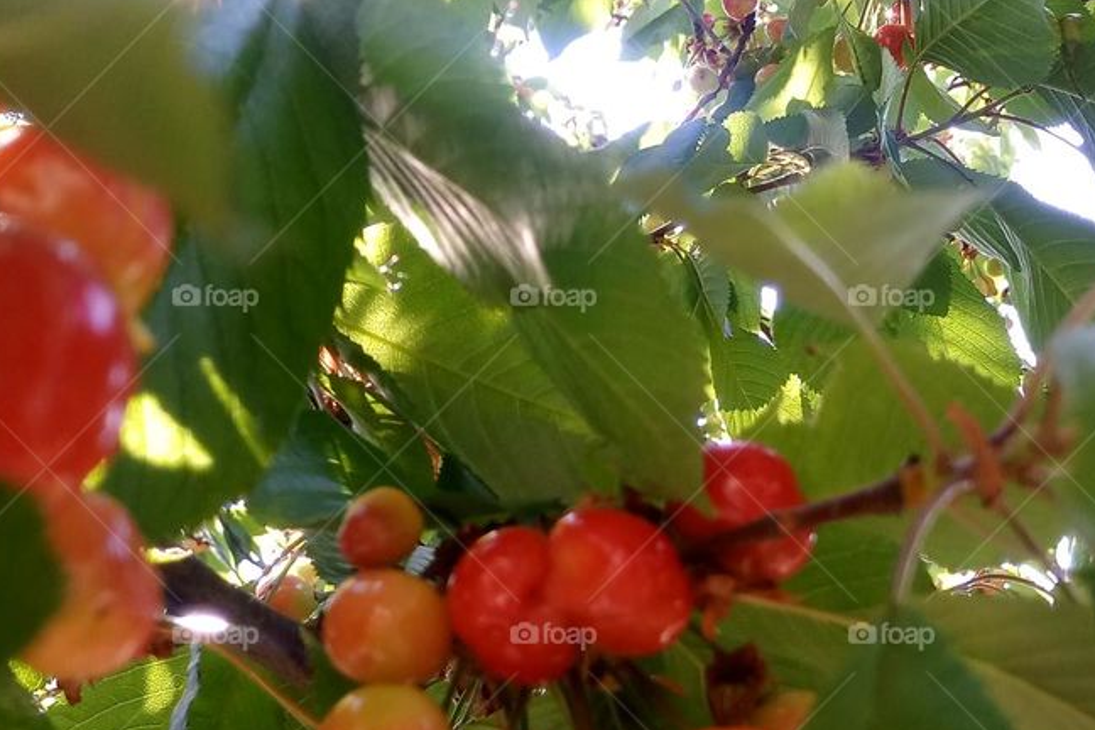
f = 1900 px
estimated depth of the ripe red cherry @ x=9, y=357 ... 6.3 inches
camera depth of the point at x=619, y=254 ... 8.8 inches
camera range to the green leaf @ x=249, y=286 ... 8.5 inches
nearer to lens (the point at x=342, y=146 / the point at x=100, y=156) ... the point at x=100, y=156
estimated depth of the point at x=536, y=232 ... 8.6 inches
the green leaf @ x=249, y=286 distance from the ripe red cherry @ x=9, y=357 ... 2.3 inches
